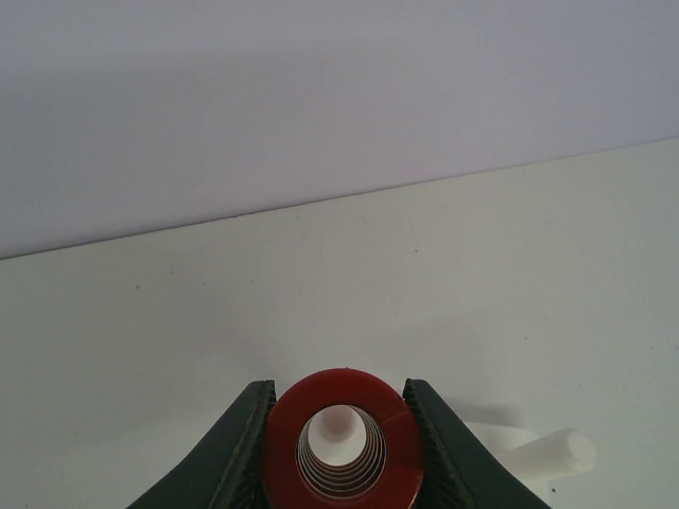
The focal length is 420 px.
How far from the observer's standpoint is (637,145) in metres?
0.333

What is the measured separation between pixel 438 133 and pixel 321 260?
104 mm

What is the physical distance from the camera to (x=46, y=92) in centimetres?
16.2

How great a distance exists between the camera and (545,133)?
28.1 centimetres

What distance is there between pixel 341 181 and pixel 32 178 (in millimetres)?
161

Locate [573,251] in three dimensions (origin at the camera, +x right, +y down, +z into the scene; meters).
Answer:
(0.152, -0.005, 0.268)

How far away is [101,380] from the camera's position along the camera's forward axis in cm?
19.6

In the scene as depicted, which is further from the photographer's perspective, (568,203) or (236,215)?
(568,203)

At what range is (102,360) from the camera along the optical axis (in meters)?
0.201

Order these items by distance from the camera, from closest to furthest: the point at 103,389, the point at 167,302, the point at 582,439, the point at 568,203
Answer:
the point at 582,439 → the point at 103,389 → the point at 167,302 → the point at 568,203

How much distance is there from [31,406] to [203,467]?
0.581ft

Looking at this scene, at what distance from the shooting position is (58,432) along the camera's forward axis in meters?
0.182

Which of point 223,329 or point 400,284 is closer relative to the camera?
point 223,329

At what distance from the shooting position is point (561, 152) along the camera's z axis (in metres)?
0.307

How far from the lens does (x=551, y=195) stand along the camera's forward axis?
29.3 cm

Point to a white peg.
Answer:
(337, 425)

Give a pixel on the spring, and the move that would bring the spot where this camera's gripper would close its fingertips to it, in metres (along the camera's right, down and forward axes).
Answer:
(345, 385), offset (0.001, -0.009, -0.012)

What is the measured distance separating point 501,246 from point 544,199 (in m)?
0.060

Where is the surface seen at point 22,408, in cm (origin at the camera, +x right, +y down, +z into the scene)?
(-14.2, 6.8, 18.6)
